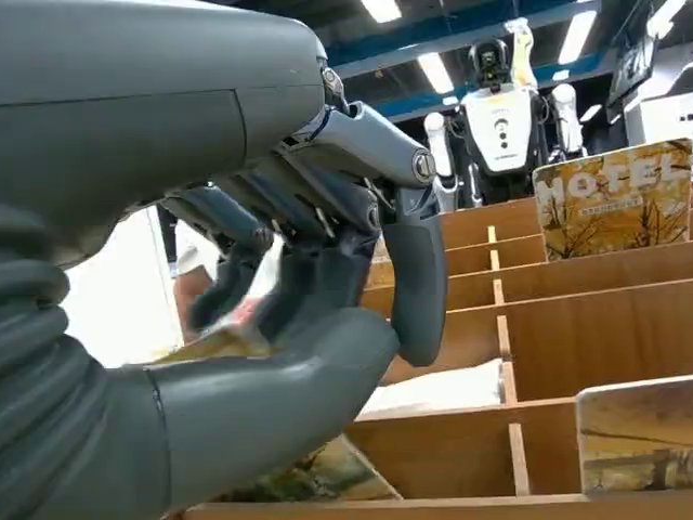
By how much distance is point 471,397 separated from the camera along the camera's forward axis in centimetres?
14.6

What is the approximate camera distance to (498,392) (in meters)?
0.144

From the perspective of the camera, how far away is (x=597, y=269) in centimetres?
17.1

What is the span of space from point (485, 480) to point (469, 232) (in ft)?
0.431

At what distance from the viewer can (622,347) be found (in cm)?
15.4

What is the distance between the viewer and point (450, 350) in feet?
0.574

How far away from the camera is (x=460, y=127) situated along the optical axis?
2061 mm

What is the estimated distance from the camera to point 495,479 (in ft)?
0.431

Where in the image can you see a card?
(212, 343)

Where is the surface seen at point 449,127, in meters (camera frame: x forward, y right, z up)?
(2.069, 0.465, 0.593)

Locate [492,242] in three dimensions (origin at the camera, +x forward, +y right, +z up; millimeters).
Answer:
(209, 67, 8)

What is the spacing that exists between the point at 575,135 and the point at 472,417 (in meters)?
2.036

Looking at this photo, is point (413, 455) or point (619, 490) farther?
point (413, 455)

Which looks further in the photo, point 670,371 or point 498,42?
point 498,42

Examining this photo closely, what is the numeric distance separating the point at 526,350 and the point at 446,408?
2.00 inches

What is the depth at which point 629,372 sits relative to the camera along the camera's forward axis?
0.155 metres

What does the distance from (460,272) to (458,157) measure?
6.546 ft

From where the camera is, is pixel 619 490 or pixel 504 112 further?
pixel 504 112
